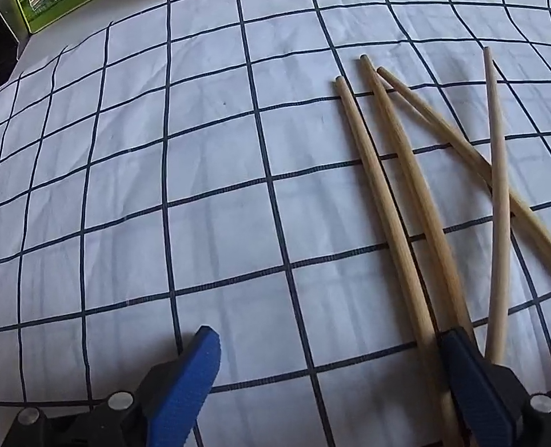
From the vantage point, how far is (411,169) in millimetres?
136

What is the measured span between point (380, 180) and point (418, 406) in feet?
0.291

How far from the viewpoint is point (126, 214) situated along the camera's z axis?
0.496 feet

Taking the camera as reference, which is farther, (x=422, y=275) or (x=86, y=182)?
(x=86, y=182)

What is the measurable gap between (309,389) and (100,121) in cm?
17.7

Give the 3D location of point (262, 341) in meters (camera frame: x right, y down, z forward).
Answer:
(-0.006, 0.042, 0.120)

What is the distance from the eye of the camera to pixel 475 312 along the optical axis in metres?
0.112

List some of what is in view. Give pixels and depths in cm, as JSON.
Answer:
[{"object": "checked cloth", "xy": [217, 212], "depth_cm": 14.4}]

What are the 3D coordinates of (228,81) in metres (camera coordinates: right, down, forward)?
(-0.027, -0.075, 0.175)

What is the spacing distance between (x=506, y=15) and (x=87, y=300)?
0.310m

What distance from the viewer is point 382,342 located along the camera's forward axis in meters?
0.113

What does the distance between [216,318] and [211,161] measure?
69 mm

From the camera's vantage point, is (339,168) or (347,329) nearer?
(347,329)

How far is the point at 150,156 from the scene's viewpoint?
162mm

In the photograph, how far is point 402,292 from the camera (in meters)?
0.118

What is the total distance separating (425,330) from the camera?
0.358 feet

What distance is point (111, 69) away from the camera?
19.6cm
